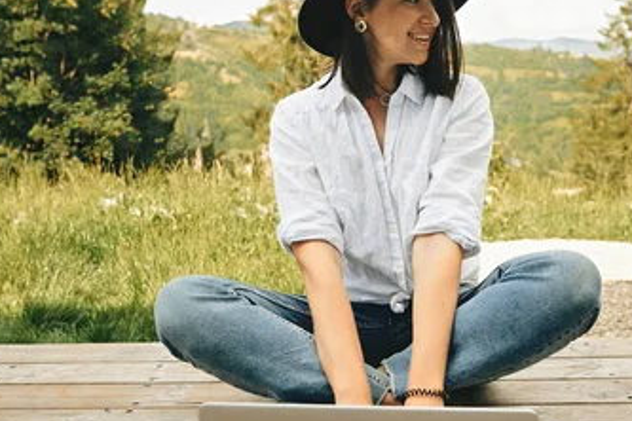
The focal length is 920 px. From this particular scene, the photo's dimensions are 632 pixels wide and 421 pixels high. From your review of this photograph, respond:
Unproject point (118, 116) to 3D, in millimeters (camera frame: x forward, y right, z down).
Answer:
(15571, -3246, -1555)

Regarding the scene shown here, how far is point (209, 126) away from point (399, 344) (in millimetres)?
30631

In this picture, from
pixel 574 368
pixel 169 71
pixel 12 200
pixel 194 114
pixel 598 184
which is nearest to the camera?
pixel 574 368

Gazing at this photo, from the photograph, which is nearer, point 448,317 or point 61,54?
point 448,317

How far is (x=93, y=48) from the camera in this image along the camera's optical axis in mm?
15757

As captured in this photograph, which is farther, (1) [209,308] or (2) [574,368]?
(2) [574,368]

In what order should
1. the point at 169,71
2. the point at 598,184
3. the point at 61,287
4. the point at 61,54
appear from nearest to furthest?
the point at 61,287, the point at 598,184, the point at 61,54, the point at 169,71

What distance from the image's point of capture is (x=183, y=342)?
5.45ft

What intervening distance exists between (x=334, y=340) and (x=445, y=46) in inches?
24.4

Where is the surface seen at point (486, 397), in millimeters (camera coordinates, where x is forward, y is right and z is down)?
(1904, 360, 394)

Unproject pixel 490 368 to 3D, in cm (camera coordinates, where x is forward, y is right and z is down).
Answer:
(161, 31, 28)

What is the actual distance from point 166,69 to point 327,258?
17836 millimetres

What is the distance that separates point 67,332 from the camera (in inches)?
122

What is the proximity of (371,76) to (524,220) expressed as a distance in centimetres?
410

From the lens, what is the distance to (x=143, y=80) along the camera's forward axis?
53.5 feet

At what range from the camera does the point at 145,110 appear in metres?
17.0

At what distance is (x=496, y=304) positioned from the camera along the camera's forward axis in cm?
160

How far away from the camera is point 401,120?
5.73ft

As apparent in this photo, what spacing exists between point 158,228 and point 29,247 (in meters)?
0.60

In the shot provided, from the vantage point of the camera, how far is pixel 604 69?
102 feet

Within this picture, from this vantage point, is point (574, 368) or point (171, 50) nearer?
point (574, 368)

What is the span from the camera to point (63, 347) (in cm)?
239

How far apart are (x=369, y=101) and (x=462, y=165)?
0.25m
